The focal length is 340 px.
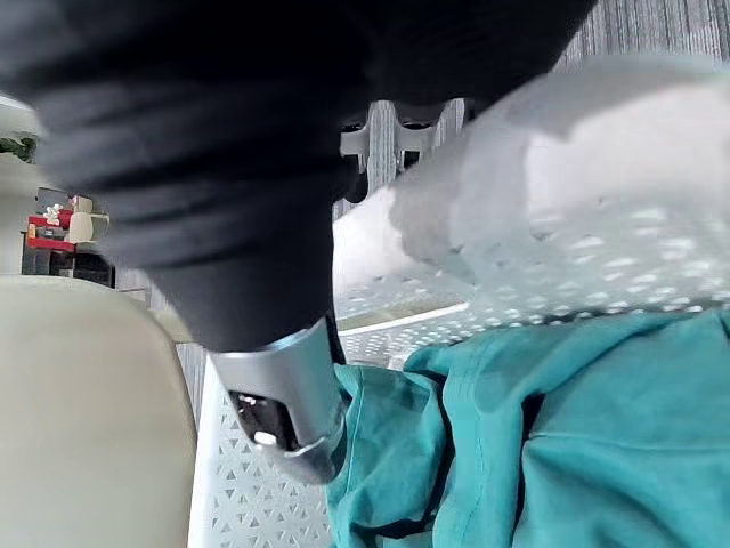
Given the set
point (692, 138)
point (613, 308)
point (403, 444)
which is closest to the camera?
point (692, 138)

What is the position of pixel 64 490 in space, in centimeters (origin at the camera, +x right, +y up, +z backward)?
(-17.1, -11.9, -19.7)

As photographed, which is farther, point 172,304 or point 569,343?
point 569,343

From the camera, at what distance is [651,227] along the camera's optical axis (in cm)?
6.9

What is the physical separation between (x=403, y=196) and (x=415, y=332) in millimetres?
99

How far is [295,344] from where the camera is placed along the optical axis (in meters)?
0.065

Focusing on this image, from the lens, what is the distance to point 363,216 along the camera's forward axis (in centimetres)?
9.7

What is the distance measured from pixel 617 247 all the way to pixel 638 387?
0.168ft

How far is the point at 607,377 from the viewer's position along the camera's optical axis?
0.108 m

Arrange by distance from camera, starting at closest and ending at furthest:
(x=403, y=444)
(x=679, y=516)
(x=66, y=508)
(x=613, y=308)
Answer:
(x=679, y=516) → (x=613, y=308) → (x=403, y=444) → (x=66, y=508)

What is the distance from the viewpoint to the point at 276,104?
44mm

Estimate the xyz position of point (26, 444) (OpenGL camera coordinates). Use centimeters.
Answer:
(-19.1, -9.1, -19.5)

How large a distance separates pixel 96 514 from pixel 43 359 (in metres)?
0.097

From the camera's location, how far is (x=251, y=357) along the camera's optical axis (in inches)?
2.51

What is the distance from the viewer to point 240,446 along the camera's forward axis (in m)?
0.199

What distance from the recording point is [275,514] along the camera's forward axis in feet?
0.668

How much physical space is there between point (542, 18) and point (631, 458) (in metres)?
0.108

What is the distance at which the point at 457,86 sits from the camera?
64 millimetres

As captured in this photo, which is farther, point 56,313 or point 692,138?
point 56,313

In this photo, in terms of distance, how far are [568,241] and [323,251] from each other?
5.5 centimetres

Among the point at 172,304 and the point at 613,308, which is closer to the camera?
the point at 172,304

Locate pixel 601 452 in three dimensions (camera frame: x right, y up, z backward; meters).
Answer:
(0.070, -0.048, -0.099)
